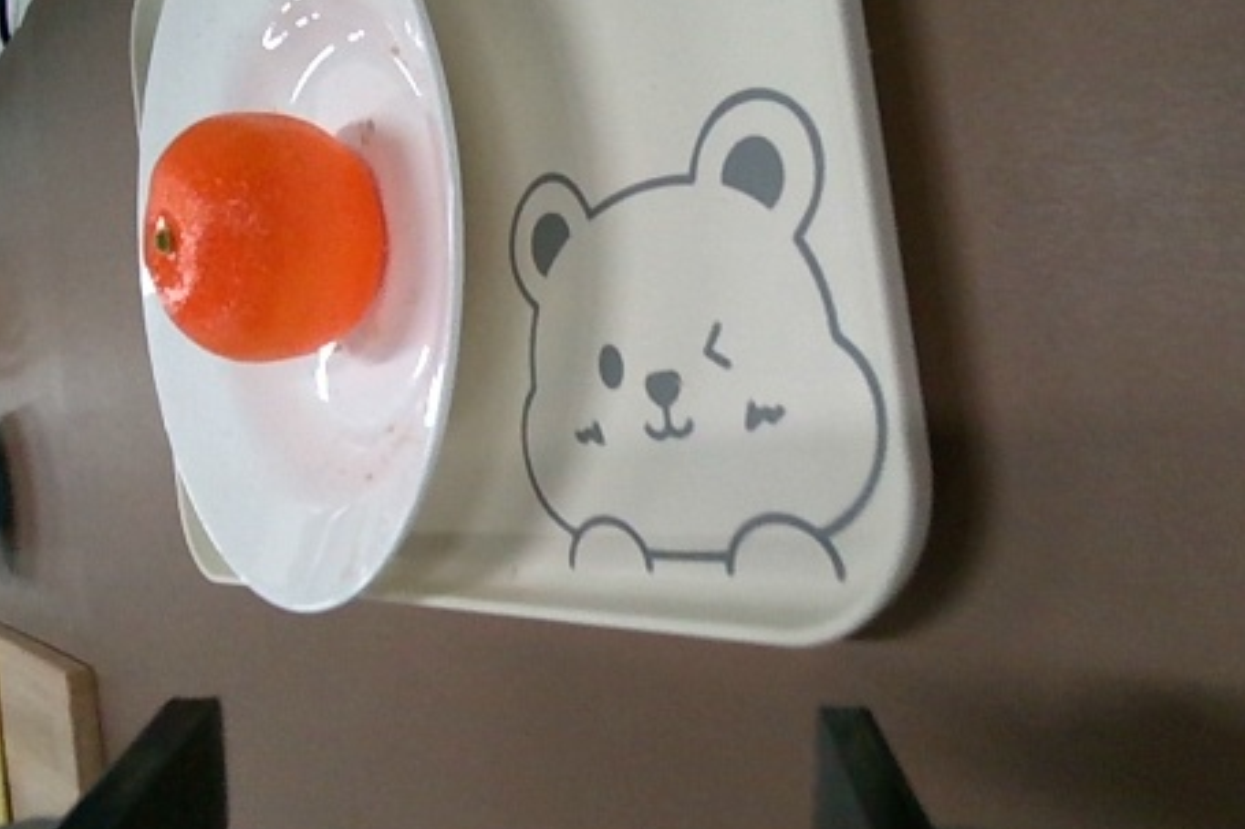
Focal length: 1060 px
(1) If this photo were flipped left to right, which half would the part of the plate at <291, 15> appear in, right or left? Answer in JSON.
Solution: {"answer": "right"}
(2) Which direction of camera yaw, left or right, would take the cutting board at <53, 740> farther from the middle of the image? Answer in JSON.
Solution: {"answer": "right"}
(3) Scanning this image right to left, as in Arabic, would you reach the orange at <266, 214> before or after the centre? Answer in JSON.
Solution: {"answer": "after"}
